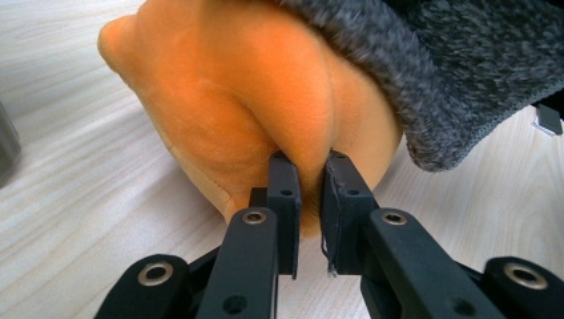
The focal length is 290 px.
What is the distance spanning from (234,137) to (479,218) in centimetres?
18.0

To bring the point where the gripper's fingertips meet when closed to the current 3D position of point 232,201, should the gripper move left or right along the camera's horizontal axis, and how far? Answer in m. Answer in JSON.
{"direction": "left", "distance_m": 0.029}

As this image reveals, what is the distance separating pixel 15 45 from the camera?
8.09 inches

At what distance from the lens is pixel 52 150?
0.157 meters

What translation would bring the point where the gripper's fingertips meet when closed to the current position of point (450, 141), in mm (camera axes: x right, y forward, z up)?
(65, 14, 15)

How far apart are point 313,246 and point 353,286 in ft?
0.089

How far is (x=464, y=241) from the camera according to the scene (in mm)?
175

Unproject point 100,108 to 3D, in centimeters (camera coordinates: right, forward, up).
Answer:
(-11.7, 18.4, 3.3)

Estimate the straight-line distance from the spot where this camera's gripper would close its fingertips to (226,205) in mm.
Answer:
34

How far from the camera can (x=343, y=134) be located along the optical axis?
0.317ft

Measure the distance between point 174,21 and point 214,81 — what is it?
0.074 ft

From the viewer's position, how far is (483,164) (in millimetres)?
229

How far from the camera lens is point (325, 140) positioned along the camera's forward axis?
88 millimetres

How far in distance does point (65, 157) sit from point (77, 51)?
0.107 metres

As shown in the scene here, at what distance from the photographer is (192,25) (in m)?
0.102

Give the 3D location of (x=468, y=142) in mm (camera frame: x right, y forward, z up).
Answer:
(84, 130, 8)

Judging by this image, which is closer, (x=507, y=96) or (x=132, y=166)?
(x=507, y=96)

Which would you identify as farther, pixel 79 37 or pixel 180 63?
pixel 79 37

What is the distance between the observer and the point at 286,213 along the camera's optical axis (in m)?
0.077

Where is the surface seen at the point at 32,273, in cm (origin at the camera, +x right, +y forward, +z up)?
(-10.3, 11.9, -4.7)

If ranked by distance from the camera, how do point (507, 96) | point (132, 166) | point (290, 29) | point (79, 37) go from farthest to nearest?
point (79, 37) > point (132, 166) > point (507, 96) > point (290, 29)

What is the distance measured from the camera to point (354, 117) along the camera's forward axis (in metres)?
0.095

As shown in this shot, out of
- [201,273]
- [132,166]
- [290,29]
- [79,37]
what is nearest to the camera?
[201,273]

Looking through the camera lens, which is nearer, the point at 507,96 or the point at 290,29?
the point at 290,29

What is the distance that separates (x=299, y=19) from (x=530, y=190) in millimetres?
234

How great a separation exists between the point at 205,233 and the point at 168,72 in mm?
83

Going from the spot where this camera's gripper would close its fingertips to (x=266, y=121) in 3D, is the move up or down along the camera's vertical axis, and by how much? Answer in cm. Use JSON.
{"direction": "up", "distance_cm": 1.9}
